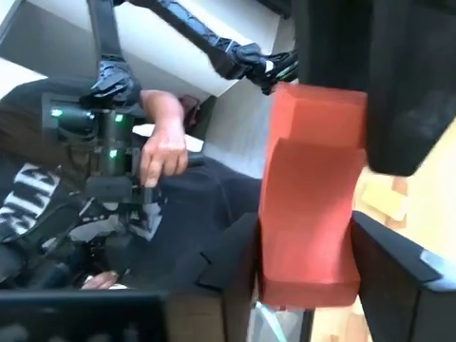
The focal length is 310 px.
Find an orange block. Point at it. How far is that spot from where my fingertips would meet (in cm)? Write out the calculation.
Where the fingertips would meet: at (303, 224), depth ≈ 10.9 cm
Orange block: at (316, 156), depth ≈ 8.3 cm
Ahead = object depth - fingertip depth = 8.3 - 10.9 = -2.6 cm
Right of the fingertips ≈ 0.1 cm
Down from the fingertips ≈ -2.3 cm
Total distance = √(ahead² + right² + down²) = √((-2.6)² + 0.1² + (-2.3)²) = 3.5 cm
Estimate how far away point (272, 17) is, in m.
3.148
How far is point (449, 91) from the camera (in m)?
0.066
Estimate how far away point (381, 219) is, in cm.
40.2
